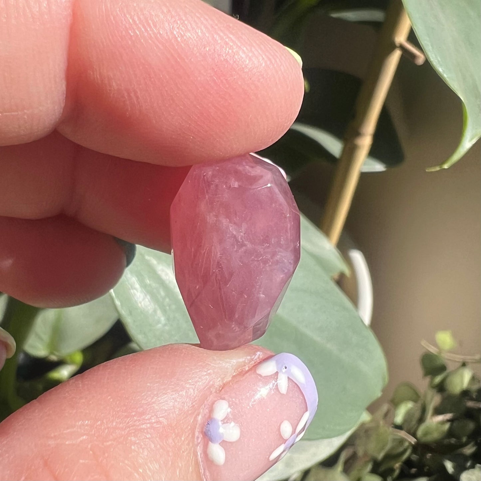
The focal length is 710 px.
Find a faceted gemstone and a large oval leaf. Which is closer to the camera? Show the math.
Faceted gemstone: at (233, 248), depth ≈ 8.8 cm
Large oval leaf: at (288, 331), depth ≈ 12.6 cm
Compare the depths: 8.8 < 12.6
Closer: faceted gemstone
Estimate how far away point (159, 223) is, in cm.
11.1
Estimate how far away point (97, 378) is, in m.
0.09
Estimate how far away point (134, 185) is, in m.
0.11
